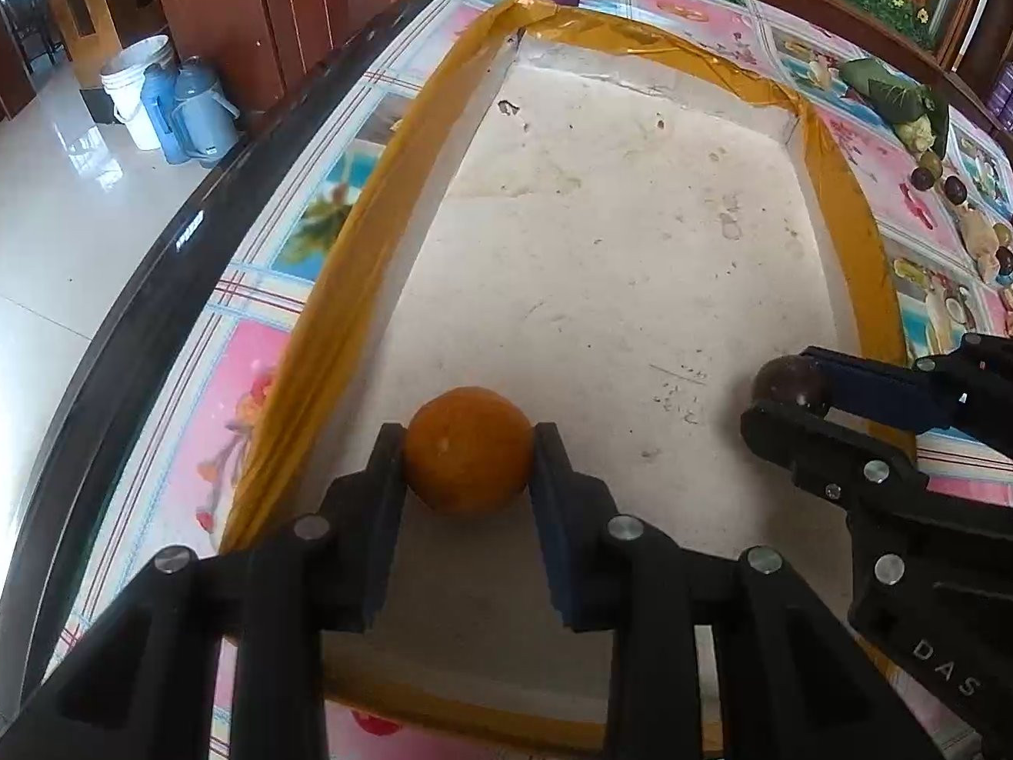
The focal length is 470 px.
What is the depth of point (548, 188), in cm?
19.4
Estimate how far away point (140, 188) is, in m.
1.317
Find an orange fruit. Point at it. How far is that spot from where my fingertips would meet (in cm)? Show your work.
Where the fingertips would meet: at (463, 438), depth ≈ 13.1 cm
Orange fruit: at (470, 439), depth ≈ 10.4 cm
Ahead = object depth - fingertip depth = 10.4 - 13.1 = -2.7 cm
Right of the fingertips ≈ 0.1 cm
Down from the fingertips ≈ -0.7 cm
Total distance = sqrt(ahead^2 + right^2 + down^2) = sqrt((-2.7)^2 + 0.1^2 + (-0.7)^2) = 2.8 cm
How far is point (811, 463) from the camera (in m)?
0.091
